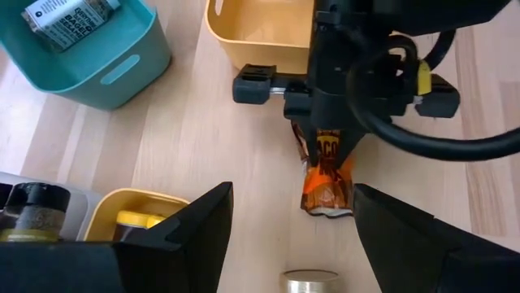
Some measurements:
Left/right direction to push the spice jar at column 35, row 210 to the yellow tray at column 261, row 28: right.
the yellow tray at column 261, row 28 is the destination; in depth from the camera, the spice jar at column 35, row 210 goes farther
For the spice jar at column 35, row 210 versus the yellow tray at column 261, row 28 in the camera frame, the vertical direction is down.
